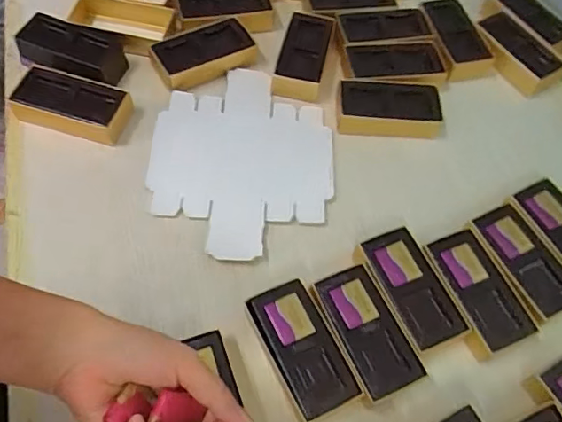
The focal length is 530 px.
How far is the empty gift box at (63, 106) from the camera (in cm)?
56.1
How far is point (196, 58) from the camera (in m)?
0.602
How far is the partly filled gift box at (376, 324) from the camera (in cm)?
46.5
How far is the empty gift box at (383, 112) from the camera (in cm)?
59.2
